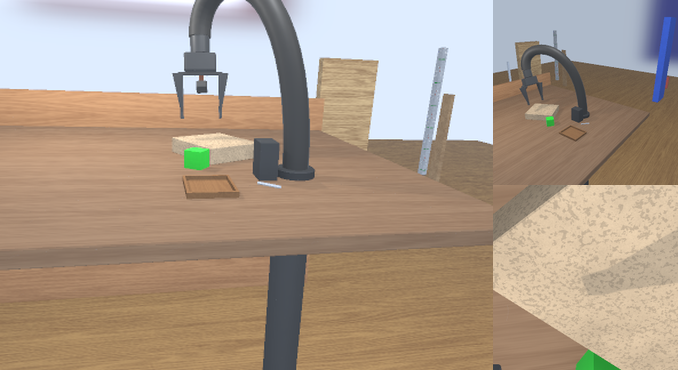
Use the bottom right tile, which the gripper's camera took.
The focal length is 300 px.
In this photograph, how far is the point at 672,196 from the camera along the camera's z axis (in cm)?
13.5

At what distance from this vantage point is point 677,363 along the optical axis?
242mm

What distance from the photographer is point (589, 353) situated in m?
0.30

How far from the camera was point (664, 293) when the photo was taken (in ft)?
0.60

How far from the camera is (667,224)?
0.479 feet

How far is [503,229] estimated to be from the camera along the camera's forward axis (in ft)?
0.52

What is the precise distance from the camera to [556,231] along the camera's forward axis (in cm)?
15.1

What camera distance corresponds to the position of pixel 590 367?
286 mm
